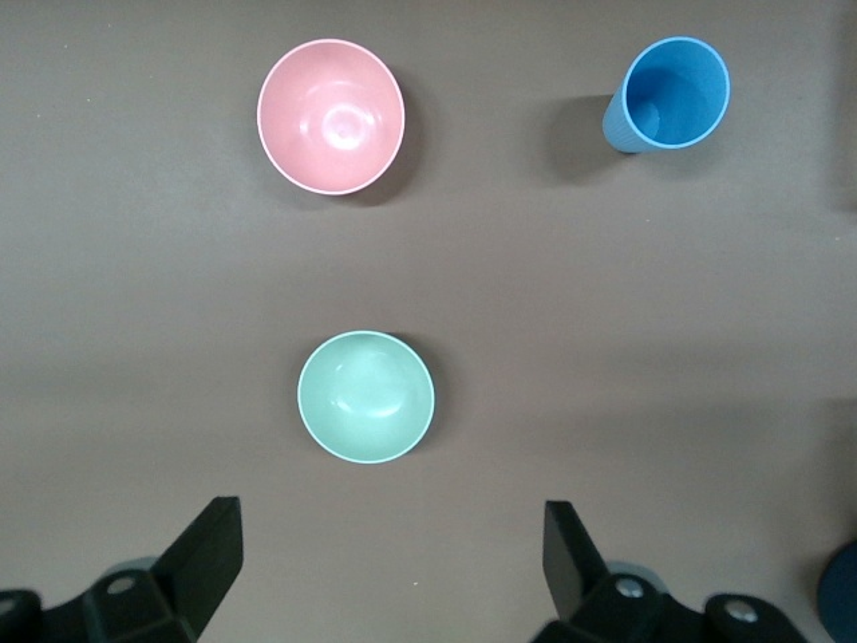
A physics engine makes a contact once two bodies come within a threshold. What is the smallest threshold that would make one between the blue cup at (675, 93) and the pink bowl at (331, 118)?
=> roughly 18.1 cm
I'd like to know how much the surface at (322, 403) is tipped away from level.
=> roughly 51 deg
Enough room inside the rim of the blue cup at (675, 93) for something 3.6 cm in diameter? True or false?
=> true
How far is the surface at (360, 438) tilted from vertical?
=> roughly 40 deg
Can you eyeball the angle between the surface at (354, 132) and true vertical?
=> roughly 87 deg
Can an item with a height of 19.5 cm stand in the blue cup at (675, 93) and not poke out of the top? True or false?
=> false
